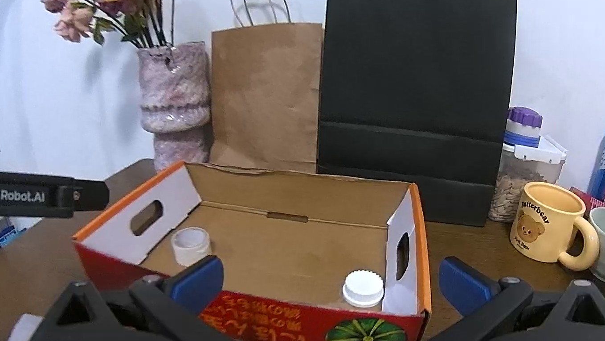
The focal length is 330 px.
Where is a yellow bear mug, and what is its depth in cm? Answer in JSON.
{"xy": [548, 222], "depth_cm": 34.6}
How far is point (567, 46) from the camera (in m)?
0.424
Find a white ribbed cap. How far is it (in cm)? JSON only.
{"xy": [361, 289], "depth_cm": 31.1}
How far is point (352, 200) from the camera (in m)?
0.432
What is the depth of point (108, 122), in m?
0.690
